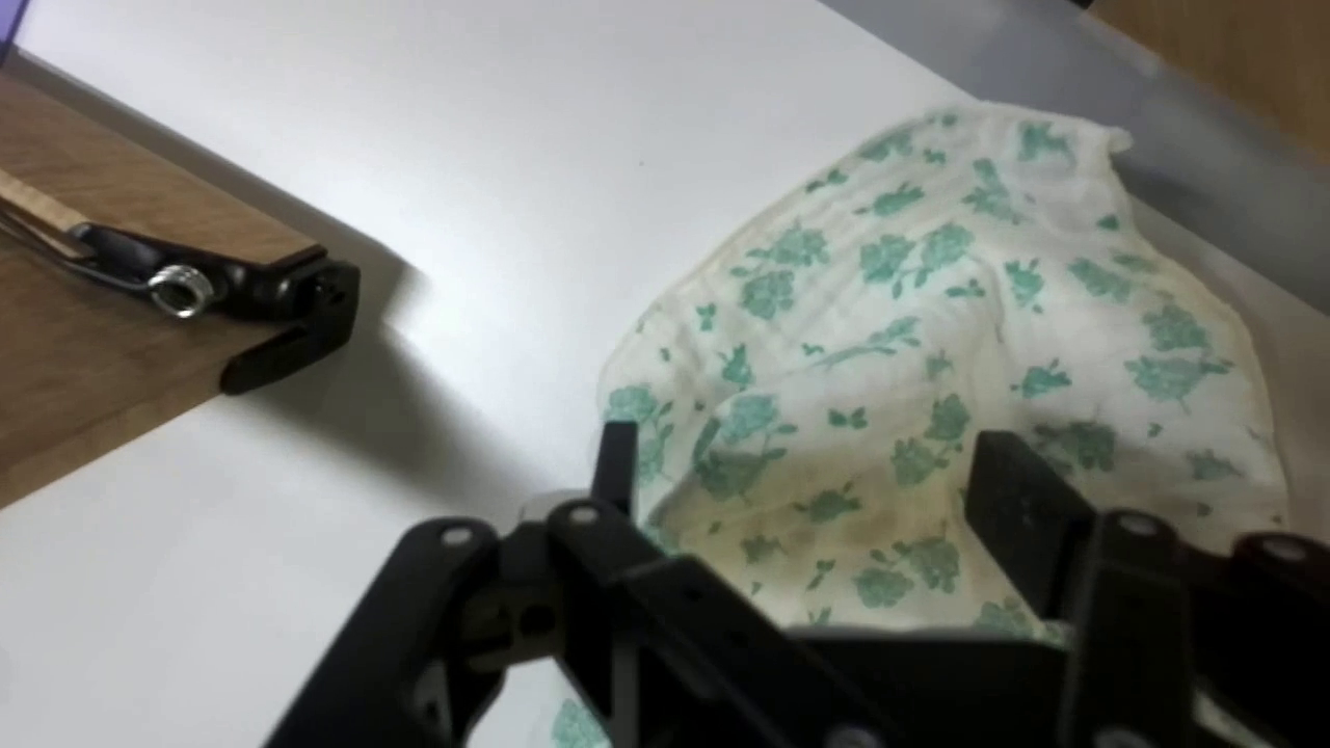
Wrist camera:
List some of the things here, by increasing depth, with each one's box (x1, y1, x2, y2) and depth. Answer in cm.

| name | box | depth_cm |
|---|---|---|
| brown wooden board | [0, 73, 314, 507] | 15.4 |
| white floral cloth | [601, 104, 1286, 639] | 16.9 |
| black clamp | [61, 223, 360, 395] | 18.6 |

